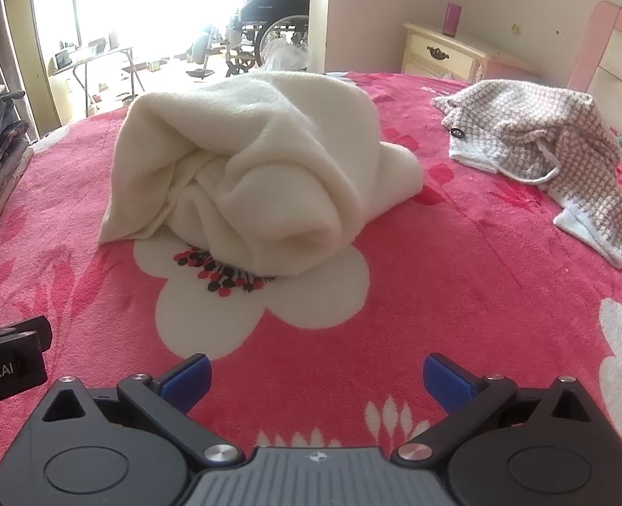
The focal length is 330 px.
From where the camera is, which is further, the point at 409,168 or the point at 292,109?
the point at 409,168

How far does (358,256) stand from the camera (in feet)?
1.033

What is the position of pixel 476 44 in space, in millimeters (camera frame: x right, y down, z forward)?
(689, -905, 1085)

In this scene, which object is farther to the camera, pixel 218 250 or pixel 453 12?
pixel 453 12

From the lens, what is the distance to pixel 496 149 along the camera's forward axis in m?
0.478

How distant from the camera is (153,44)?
7.763 ft

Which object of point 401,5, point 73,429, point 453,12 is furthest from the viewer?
point 401,5

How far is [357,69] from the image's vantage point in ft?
5.031

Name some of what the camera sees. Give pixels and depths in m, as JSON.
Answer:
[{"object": "cream nightstand", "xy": [442, 57], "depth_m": 1.164}, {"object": "pink floral blanket", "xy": [477, 284], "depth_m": 0.298}, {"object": "crumpled cream fleece garment", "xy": [259, 173], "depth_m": 0.232}, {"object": "checked brown-and-white garment", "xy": [544, 137], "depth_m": 0.425}]

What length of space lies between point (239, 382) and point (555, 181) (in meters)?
0.541

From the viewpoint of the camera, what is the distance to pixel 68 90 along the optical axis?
4.906ft

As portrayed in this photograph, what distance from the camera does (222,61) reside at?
2.057 meters

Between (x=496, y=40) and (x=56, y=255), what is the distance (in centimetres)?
186.7

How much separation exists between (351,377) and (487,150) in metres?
0.448

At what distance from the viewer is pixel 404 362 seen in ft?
0.789

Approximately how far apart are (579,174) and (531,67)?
108.7cm

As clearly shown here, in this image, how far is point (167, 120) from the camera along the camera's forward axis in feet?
0.891

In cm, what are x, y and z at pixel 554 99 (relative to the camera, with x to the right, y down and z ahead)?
(40.0, -26.6, 40.1)
